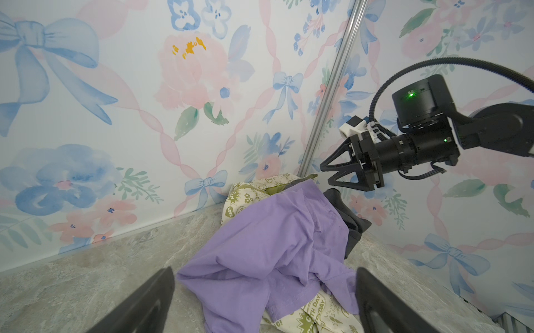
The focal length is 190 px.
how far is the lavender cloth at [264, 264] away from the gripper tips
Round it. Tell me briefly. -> roughly 12 inches
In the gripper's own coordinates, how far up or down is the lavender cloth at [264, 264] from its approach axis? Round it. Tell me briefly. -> It's 9 inches down.
